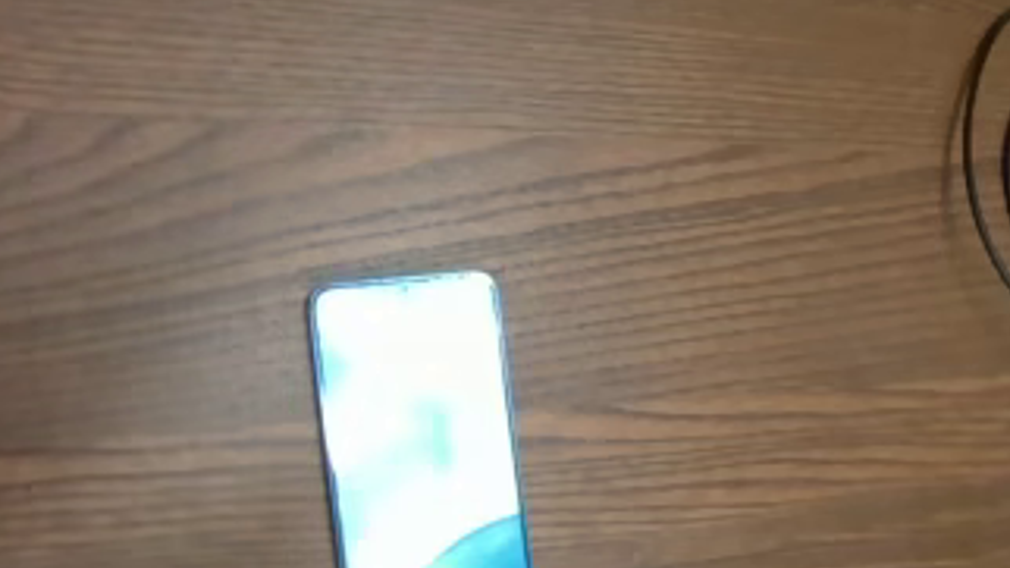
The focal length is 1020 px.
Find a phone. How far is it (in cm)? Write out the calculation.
Location: (406, 331)
Edges: (331, 488), (515, 466)
Size in pixels = √((515 − 331)² + (488 − 466)²) = 185 px
Real size ≈ 7.3 cm
Depth = focal length × real size / size in pixels = 1020 × 7.3 / 185 = 40.2 cm
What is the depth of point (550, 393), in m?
0.44
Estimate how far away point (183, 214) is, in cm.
38.8
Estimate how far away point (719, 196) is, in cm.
48.3
